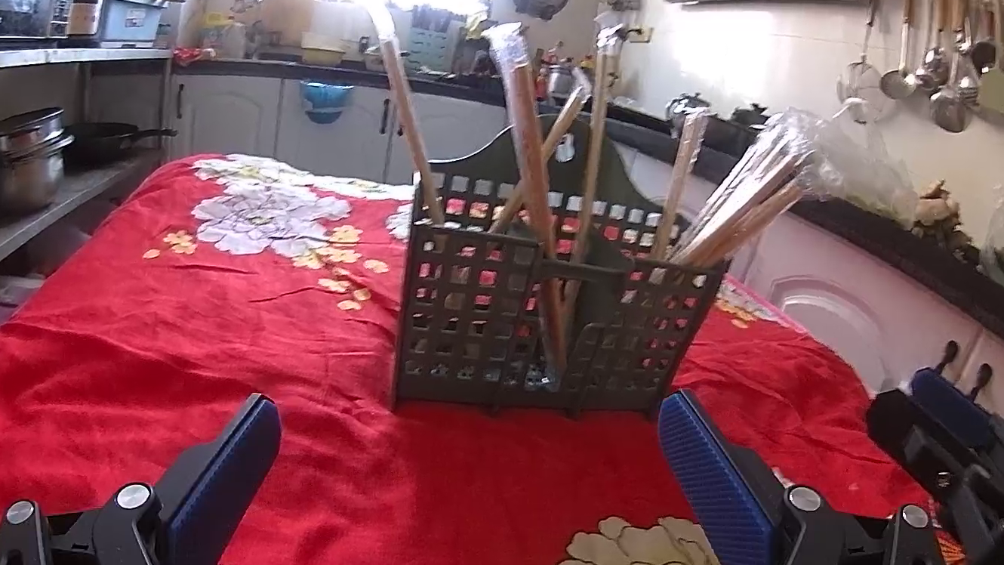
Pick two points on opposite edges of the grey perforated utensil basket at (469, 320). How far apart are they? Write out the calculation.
Actual size ≈ 16.1 cm
Edge pixels: (555, 408), (569, 142)
Size in the image = √((569 − 555)² + (408 − 142)²) = 266 px
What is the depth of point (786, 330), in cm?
42.0
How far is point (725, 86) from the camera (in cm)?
128.5
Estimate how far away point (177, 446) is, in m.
0.175
